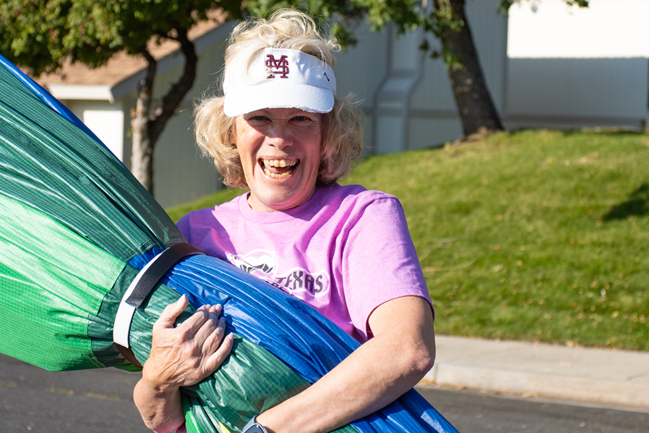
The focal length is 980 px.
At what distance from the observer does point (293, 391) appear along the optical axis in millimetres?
1908

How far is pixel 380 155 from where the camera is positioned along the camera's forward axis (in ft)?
51.8

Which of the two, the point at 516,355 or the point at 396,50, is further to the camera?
the point at 396,50

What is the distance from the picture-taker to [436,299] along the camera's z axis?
9833 mm

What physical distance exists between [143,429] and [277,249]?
4.18 metres

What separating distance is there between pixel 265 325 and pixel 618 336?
7335 mm

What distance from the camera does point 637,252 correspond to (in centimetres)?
1010

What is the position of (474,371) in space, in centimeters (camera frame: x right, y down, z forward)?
(115, 120, 770)

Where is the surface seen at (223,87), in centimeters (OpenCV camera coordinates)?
(-23, -29, 221)

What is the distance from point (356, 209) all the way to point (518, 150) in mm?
12022

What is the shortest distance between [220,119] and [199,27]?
15223 millimetres

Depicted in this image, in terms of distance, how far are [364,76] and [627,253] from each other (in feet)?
36.0

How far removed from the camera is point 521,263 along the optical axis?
33.6ft

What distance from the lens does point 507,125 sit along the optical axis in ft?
80.3

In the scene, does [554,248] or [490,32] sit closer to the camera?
[554,248]

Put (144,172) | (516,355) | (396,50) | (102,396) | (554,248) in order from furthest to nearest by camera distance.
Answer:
(396,50), (144,172), (554,248), (516,355), (102,396)

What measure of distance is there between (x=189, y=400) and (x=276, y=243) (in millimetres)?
387

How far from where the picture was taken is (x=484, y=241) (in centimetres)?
1089

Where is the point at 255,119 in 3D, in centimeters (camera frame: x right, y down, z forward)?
(-15, -22, 218)

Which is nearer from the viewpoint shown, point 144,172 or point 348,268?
point 348,268

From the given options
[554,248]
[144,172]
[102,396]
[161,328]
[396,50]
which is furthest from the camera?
[396,50]

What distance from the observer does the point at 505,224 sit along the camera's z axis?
1115 centimetres

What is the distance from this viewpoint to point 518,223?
1113 cm
